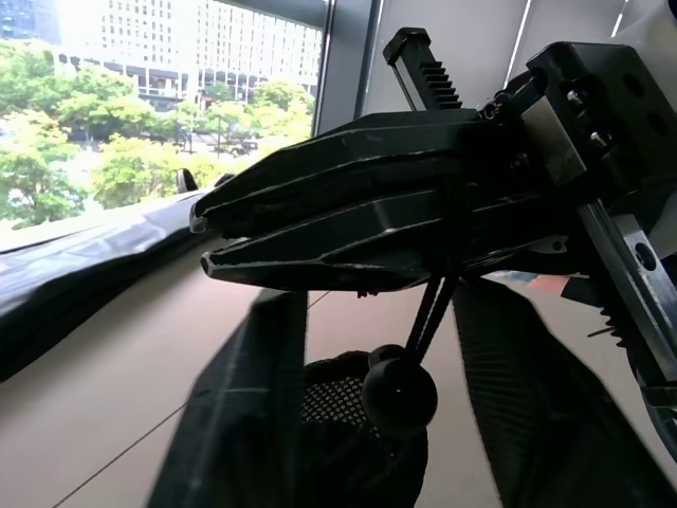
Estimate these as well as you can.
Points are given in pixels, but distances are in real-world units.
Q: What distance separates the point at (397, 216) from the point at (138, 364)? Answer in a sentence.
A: I get 32.9 centimeters.
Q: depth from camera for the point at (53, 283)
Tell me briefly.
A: Looks like 34.4 centimeters.
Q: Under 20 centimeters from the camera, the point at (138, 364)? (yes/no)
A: No.
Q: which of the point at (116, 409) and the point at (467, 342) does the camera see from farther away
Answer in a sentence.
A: The point at (116, 409) is further.
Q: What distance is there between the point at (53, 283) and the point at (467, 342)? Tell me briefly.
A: Estimated: 37.2 centimeters.
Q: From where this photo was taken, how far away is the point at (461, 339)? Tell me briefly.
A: Depth: 8.5 centimeters.
